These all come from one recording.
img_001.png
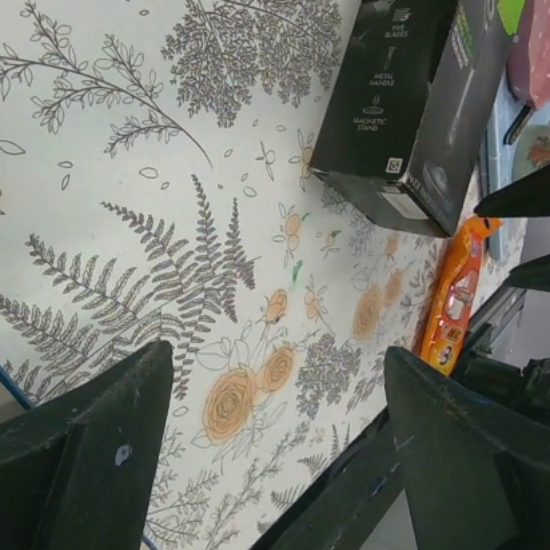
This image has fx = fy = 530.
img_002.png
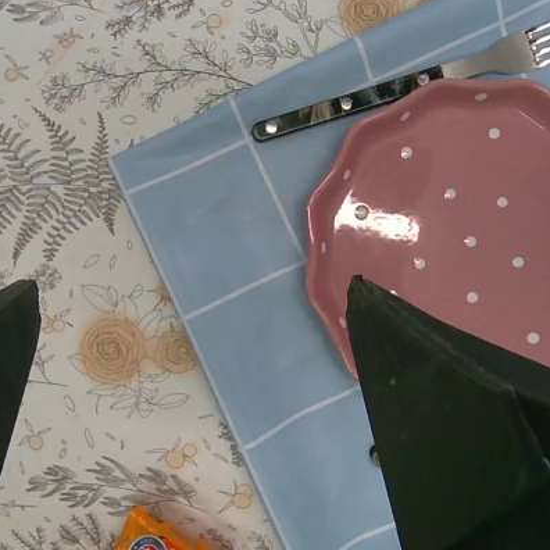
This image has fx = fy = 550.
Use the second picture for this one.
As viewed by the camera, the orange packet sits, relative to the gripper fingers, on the left.
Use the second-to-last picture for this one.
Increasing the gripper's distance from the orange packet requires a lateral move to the left.
